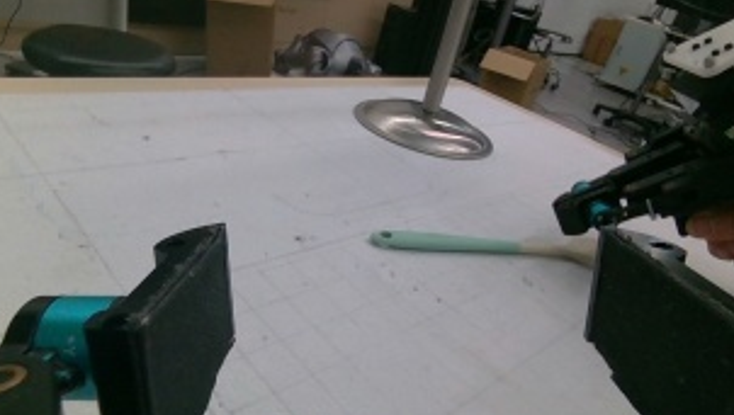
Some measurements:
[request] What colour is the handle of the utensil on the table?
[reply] The handle is pale mint green.
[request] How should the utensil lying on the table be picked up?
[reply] Grip it gently around the handle.
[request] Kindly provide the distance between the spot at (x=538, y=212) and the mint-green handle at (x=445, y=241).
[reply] 13.1 centimeters
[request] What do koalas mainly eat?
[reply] Koalas mainly eat eucalyptus leaves.
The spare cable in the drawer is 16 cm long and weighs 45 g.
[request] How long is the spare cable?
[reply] 16 cm long.
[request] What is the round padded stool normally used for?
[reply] It is normally used for sitting on.
